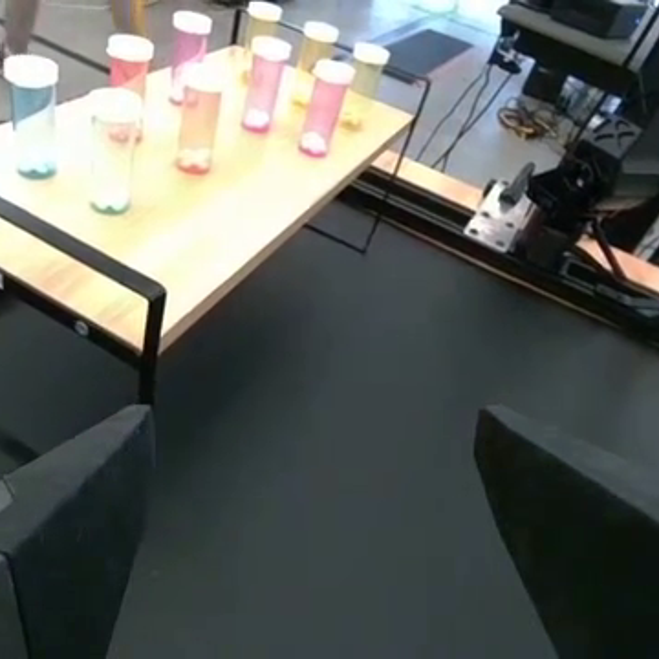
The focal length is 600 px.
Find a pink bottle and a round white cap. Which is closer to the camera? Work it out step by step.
Pink bottle: pixel (273, 48), depth ≈ 41.6 cm
Round white cap: pixel (28, 70), depth ≈ 31.3 cm
Comparison: 31.3 < 41.6
Closer to the camera: round white cap
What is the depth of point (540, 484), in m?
0.084
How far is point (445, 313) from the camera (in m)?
0.581
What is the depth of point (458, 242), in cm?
66.6
